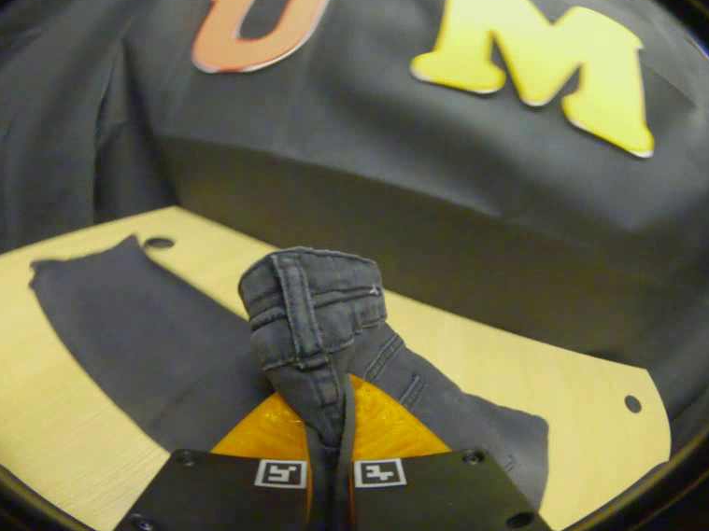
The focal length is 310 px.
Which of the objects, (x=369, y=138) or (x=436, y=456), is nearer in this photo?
(x=436, y=456)

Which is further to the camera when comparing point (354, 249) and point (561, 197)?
point (354, 249)

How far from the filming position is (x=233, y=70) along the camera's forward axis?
406mm

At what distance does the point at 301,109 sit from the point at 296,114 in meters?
0.01

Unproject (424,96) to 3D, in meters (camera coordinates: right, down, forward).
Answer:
(0.104, -0.263, 0.346)

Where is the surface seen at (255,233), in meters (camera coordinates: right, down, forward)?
(-0.187, -0.068, 0.541)

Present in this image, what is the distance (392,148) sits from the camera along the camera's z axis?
0.39 meters

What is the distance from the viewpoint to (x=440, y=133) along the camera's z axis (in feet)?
1.18

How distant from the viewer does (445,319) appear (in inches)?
19.51

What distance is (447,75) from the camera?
32.3 cm

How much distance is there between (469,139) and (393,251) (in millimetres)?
224

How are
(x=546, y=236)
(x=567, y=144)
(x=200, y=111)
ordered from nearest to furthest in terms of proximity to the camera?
(x=567, y=144) → (x=546, y=236) → (x=200, y=111)

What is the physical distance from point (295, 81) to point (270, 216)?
26.9cm

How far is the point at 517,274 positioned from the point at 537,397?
0.22m

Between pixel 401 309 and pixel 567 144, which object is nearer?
pixel 567 144

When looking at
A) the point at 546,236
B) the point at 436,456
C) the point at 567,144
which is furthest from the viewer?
the point at 546,236

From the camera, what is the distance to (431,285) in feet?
1.57

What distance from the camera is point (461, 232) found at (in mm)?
415

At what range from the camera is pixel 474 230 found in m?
0.41

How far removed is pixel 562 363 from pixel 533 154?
1.364 ft

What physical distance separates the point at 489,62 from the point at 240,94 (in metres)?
0.41

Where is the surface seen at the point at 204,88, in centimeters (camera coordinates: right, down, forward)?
(-28.7, -39.6, 43.4)

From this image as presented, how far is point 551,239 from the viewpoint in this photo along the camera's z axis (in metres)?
0.37
